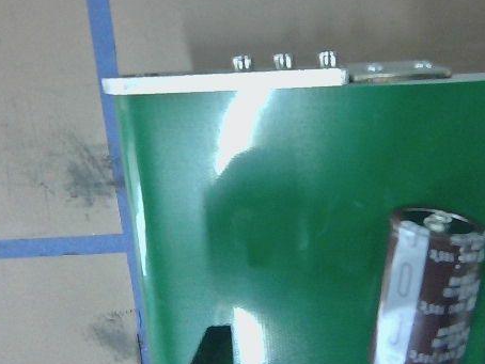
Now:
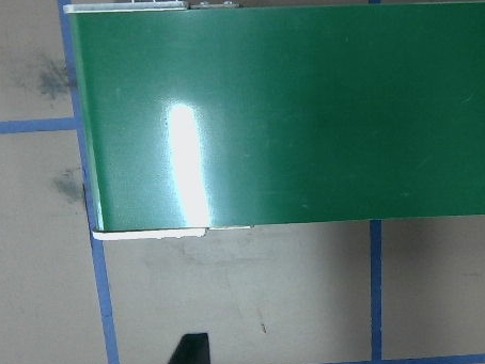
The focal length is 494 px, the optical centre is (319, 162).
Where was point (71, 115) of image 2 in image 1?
[117, 231]
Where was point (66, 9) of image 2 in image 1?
[109, 86]
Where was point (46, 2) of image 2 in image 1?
[75, 52]
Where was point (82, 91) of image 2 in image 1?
[140, 235]
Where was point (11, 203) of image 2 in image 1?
[29, 359]
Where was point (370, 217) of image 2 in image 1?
out of view
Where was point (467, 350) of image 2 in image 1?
out of view
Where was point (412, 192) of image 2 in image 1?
out of view
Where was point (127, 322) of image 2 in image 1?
out of view
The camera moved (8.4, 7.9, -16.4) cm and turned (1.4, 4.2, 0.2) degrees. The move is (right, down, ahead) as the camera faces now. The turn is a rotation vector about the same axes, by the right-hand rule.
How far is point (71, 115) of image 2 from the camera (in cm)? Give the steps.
Same point in image 1: (117, 231)
Lens distortion: small
Without the rotation = (117, 231) rotated by (-1.4, -4.2, -0.2) degrees = (73, 247)
Parallax in y = 247 - 115 = 132 px
Pixels from centre = 247 - 162 = 85 px
Depth = (focal length × move down - pixels from centre × move ahead) / parallax = (494 × 7.9 - 85 × (-16.4)) / 132 = (3902.6 - (-1394)) / 132 = 5296.6 / 132 = 40.1 cm
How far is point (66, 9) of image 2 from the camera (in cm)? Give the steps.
Same point in image 1: (109, 86)
Lens distortion: small
Without the rotation = (109, 86) rotated by (-1.4, -4.2, -0.2) degrees = (65, 97)
Parallax in y = 97 - 9 = 88 px
Pixels from centre = 97 - 162 = -65 px
Depth = (focal length × move down - pixels from centre × move ahead) / parallax = (494 × 7.9 - (-65) × (-16.4)) / 88 = (3902.6 - 1066) / 88 = 2836.6 / 88 = 32.2 cm
